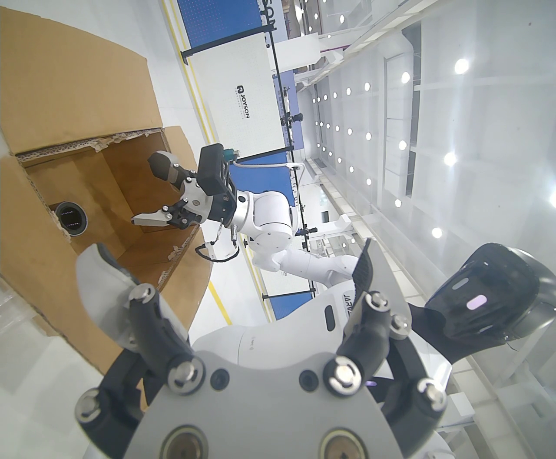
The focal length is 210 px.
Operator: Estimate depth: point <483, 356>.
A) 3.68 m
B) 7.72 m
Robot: A
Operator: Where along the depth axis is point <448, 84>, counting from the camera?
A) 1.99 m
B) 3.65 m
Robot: B
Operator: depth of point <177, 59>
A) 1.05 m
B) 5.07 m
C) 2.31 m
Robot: C
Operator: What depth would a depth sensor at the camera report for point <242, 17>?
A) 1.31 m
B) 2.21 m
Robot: B
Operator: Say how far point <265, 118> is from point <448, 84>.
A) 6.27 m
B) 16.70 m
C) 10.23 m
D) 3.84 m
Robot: D
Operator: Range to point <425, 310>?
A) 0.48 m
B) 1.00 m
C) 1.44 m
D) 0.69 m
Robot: A
